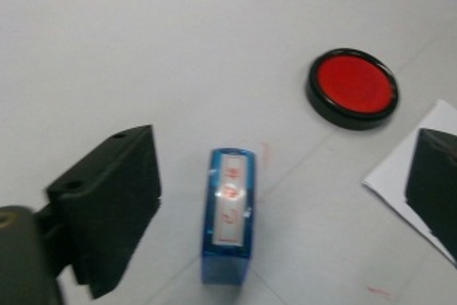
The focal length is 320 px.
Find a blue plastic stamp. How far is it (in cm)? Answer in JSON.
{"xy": [229, 211], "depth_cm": 12.3}
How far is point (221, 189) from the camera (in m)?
0.126
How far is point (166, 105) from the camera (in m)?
0.208
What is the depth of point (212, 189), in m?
0.126
